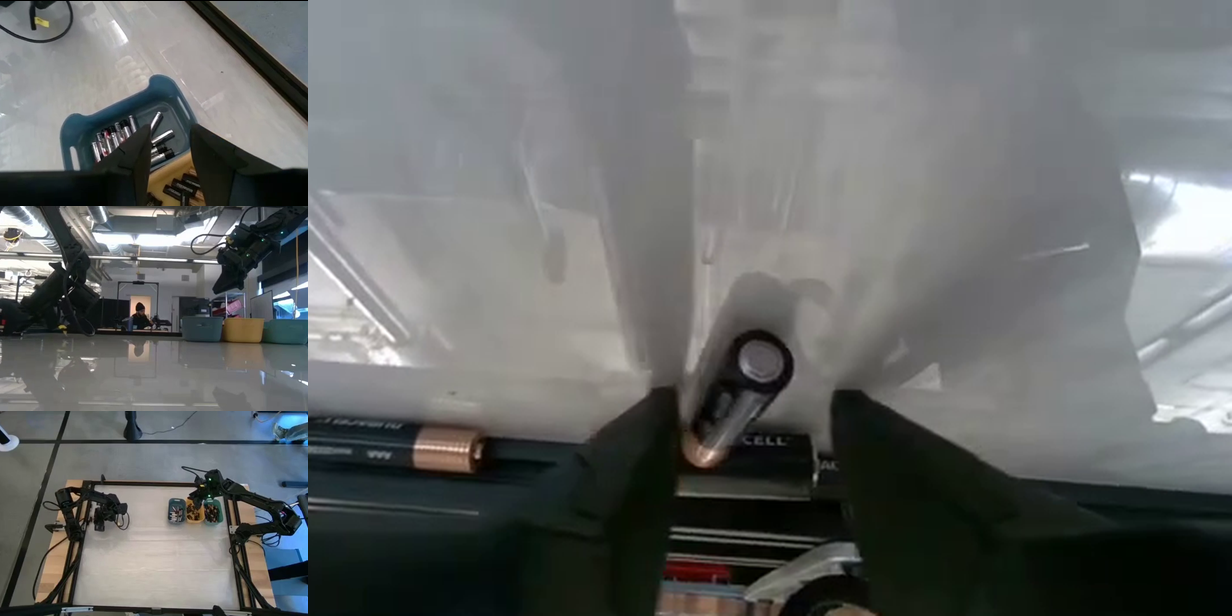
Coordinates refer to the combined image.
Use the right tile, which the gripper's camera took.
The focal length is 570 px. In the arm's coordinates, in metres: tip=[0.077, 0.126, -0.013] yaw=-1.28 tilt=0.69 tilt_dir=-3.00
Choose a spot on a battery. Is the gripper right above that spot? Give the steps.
Battery: at (737, 399)
Spot straight below the gripper: (758, 416)
Error right in the picture ~ -0.004 m
Error up in the picture ~ 0.026 m
Picture right, in the arm's axes = (cos(yaw), sin(yaw)) = (cos(-1.28), sin(-1.28)) = (0.287, -0.958)
Picture up, in the arm's axes = (-sin(yaw), cos(yaw)) = (0.958, 0.287)
Move = error right * picture right + error up * picture up = -0.004 * (0.287, -0.958) + 0.026 * (0.958, 0.287) = (0.024, 0.011) m
New position = tip + move = (0.077, 0.126) + (0.024, 0.011) = (0.101, 0.137) m
Length of the move = sqrt(0.024**2 + 0.011**2) = 0.026 m
Lined up (within 0.02 m)? 0.026 >= 0.02, so no
